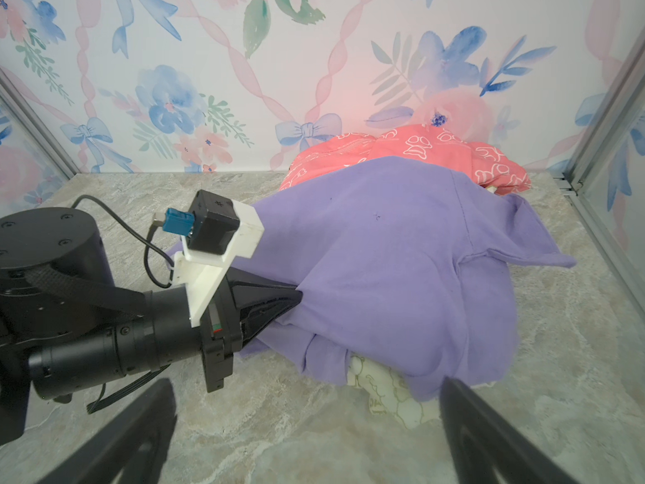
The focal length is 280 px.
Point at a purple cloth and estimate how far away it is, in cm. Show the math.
Position in the image: (394, 241)
Endpoints: (371, 358), (438, 166)
Span in the image = √((438 - 371)² + (358 - 166)²) = 203 px
Actual span ≈ 21.4 cm
Depth = focal length × actual span / span in the image = 280 × 21.4 / 203 = 29.5 cm
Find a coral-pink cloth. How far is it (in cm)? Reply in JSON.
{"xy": [419, 142], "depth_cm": 40.2}
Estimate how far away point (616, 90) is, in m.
0.429
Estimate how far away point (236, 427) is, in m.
0.307
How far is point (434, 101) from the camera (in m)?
0.503
